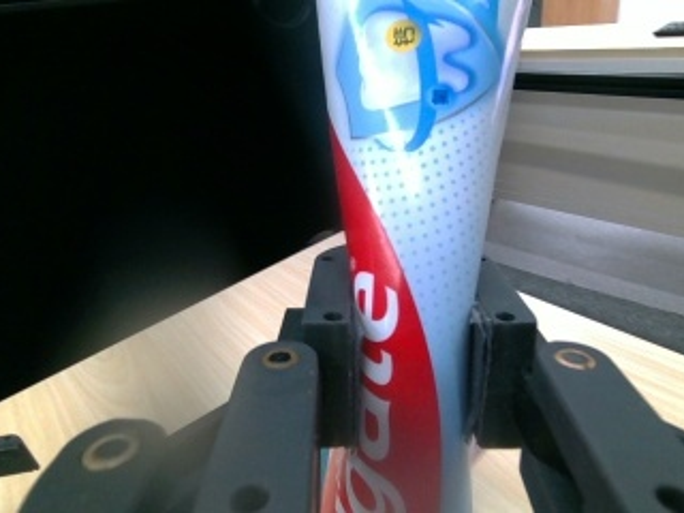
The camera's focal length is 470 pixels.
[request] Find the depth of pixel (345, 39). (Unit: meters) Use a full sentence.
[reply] The range from the camera to pixel (345, 39) is 0.07 m.
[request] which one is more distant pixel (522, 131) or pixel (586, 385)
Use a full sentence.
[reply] From the camera's viewpoint, the farther of pixel (522, 131) and pixel (586, 385) is pixel (522, 131).
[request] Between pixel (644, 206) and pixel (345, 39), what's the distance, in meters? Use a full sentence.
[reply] Taking depth into account, pixel (644, 206) and pixel (345, 39) are 1.41 m apart.
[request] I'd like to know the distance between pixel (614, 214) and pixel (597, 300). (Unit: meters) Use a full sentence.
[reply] The actual distance between pixel (614, 214) and pixel (597, 300) is close to 0.27 m.
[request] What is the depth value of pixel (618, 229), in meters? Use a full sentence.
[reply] The distance between the lens and pixel (618, 229) is 1.30 m.
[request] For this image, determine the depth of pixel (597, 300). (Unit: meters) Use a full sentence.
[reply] The range from the camera to pixel (597, 300) is 1.37 m.
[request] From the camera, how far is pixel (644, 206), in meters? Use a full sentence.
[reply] The depth of pixel (644, 206) is 1.21 m.
